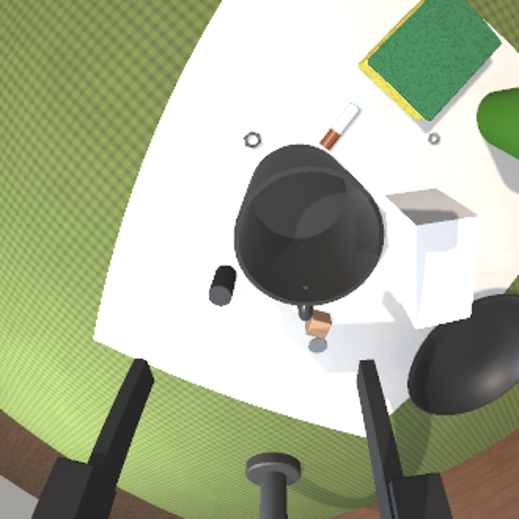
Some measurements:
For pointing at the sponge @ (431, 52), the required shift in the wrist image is up.
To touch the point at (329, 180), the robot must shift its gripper 5 cm to the right, 4 cm up and 18 cm forward.
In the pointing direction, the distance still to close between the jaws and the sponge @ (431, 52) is 15 cm.
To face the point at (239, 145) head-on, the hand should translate 2 cm to the left and 7 cm up.
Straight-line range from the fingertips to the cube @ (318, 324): 19 cm.
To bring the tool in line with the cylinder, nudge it left.
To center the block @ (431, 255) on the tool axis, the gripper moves 12 cm to the right and 1 cm up.
